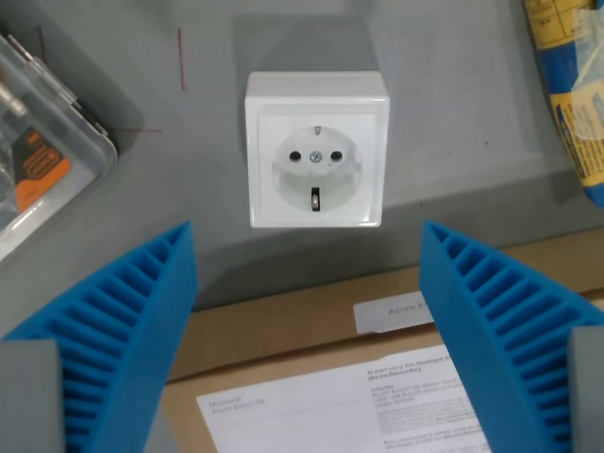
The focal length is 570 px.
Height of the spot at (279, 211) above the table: 51 mm.
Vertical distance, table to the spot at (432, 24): 0 mm.
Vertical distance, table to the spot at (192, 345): 36 mm.
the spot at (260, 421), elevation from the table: 63 mm.
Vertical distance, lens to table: 283 mm.
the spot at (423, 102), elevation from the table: 0 mm.
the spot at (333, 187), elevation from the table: 40 mm.
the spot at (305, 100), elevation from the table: 47 mm.
